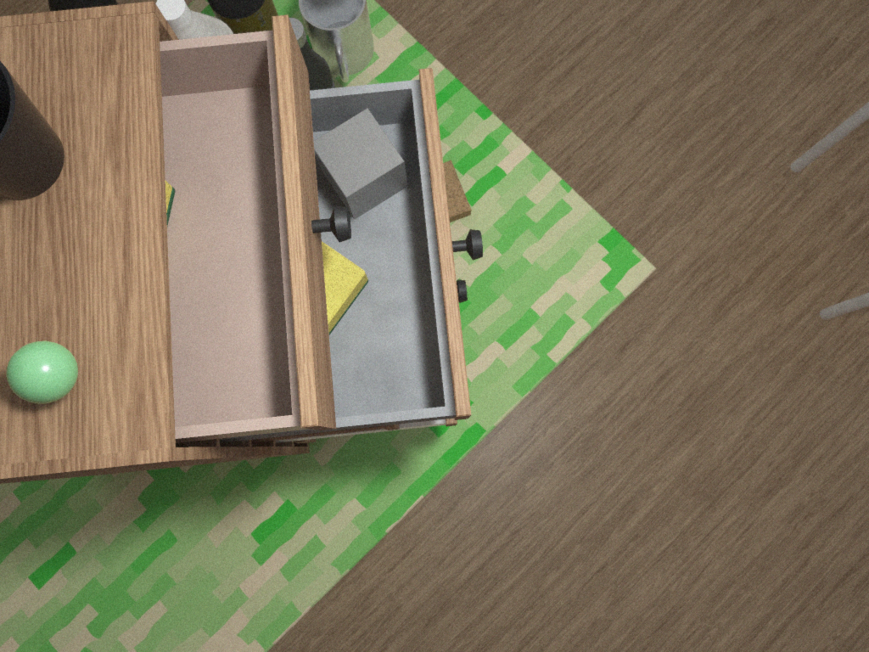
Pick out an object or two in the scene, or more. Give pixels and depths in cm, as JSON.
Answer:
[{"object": "block", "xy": [361, 163], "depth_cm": 61.5}, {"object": "box", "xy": [455, 194], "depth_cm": 95.6}]

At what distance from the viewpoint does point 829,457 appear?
163.0 centimetres

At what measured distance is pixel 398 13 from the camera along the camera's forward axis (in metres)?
1.837

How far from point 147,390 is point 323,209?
27.7cm

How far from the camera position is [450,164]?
0.964 meters

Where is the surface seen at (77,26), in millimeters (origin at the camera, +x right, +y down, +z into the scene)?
(-260, -218, 505)

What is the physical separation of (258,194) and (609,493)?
128.5 cm

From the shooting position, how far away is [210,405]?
1.796 ft

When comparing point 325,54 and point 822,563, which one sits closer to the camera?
point 325,54

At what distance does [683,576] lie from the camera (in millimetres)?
1588

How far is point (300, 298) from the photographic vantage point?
480mm

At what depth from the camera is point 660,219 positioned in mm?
1733

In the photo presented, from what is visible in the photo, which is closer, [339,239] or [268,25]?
[339,239]

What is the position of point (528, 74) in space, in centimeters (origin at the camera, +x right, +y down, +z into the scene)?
(24.4, -65.4, 180.3)

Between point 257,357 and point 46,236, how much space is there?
0.171 m

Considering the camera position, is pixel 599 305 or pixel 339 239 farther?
pixel 599 305

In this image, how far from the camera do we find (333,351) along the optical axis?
0.649 meters

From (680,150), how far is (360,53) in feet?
3.531
